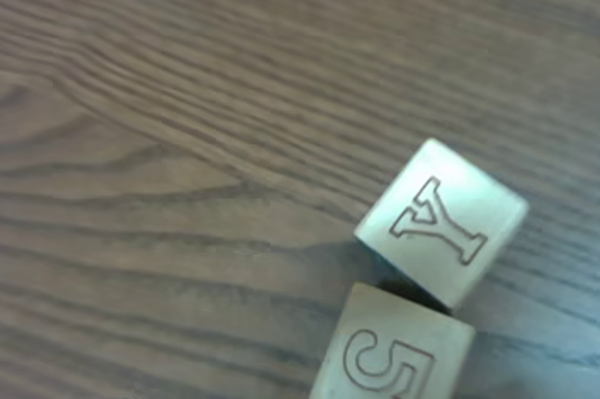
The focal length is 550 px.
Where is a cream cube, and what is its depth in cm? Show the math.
Position in the image: (400, 345)
Edge pixels: (331, 345), (453, 392)
Size in pixels = sqrt((453 - 331)**2 + (392 - 345)**2) = 131 px
Actual size ~ 3.0 cm
Depth = focal length * actual size / size in pixels = 550 * 3.0 / 131 = 12.6 cm
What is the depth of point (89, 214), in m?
0.180
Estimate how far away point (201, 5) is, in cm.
19.2
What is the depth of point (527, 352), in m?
0.150
